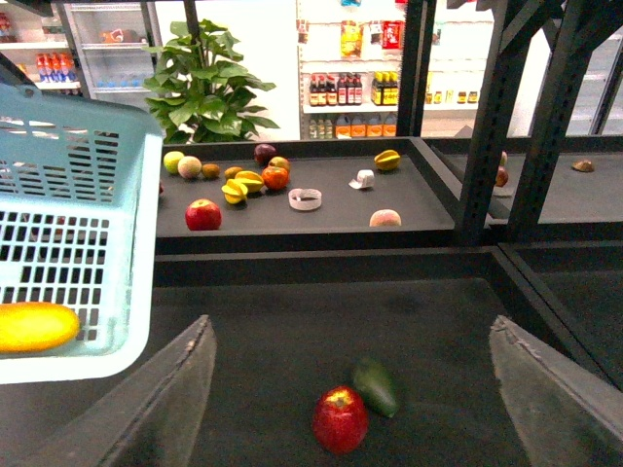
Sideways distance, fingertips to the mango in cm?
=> 30.9 to the left
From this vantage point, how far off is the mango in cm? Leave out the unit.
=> 41.6
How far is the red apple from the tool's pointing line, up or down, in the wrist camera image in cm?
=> 38.0 down
